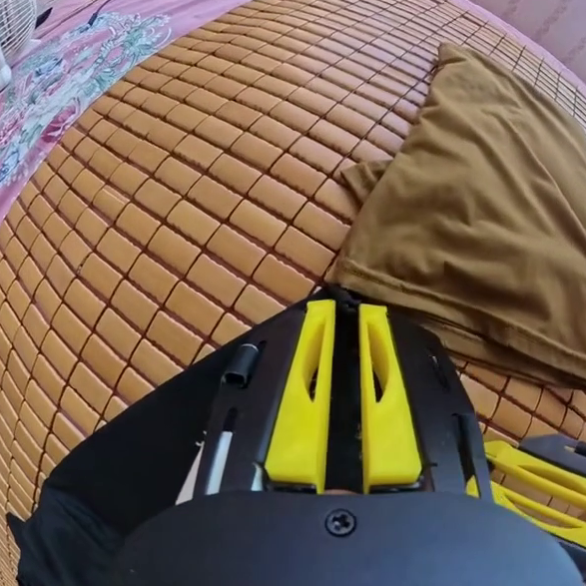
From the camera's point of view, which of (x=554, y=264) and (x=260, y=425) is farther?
(x=554, y=264)

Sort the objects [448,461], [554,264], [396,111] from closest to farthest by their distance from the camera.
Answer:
1. [448,461]
2. [554,264]
3. [396,111]

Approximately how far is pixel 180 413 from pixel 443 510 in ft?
0.535

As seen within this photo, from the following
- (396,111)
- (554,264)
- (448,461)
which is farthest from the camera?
(396,111)

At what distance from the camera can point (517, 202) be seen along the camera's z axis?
0.156m

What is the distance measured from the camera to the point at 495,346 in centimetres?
15.4

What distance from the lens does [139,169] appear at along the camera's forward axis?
0.663ft

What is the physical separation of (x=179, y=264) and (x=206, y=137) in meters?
0.107

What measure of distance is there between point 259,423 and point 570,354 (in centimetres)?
22.0

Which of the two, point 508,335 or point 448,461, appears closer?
point 448,461

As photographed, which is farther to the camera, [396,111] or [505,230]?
[396,111]

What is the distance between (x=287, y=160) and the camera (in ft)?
0.645

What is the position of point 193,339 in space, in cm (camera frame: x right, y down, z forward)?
(-6.4, 2.9, 17.3)

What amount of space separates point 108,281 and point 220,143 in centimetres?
13.1

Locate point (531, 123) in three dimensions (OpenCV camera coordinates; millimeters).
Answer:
(222, -174, 177)

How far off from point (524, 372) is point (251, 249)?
0.212m

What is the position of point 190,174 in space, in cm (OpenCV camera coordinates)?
(-8.0, -8.8, 19.8)

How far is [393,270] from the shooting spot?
0.163 meters

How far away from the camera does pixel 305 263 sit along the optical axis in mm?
179

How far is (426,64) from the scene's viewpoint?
0.223 metres

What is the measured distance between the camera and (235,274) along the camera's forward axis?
0.180m

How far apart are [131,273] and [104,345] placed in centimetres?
5.3

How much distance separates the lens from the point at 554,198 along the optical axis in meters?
0.154
